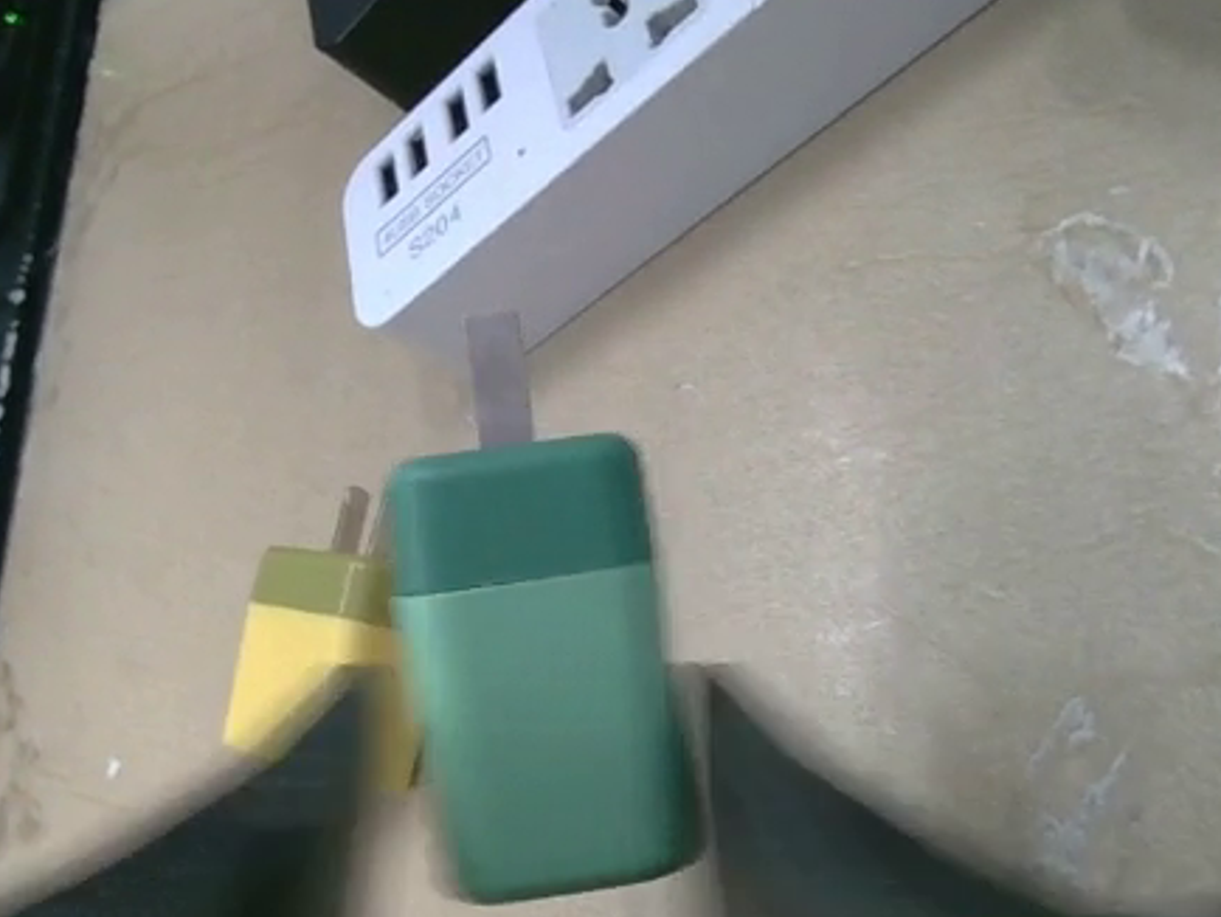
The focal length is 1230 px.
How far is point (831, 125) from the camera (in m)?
0.222
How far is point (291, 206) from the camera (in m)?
0.353
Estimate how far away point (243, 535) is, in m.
0.323
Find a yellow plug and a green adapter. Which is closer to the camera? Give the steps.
Yellow plug: at (322, 592), depth ≈ 24.5 cm
Green adapter: at (521, 516), depth ≈ 10.9 cm
Comparison: 10.9 < 24.5
Answer: green adapter
